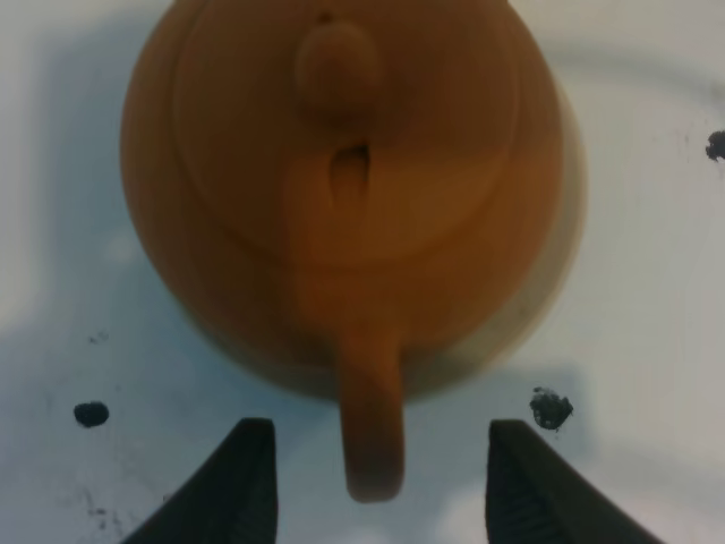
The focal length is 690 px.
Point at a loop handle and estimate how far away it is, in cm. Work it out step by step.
Location: (373, 375)
Edges: (341, 416), (402, 410)
Apparent size = sqrt((402 - 341)^2 + (416 - 410)^2) = 61 px
True size ≈ 1.0 cm
Distance = focal length * true size / apparent size = 690 * 1.0 / 61 = 11.3 cm
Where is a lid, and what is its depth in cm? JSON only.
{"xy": [341, 126], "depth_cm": 11.0}
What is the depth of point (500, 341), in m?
0.175
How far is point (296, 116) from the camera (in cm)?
11.1
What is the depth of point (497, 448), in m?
0.108
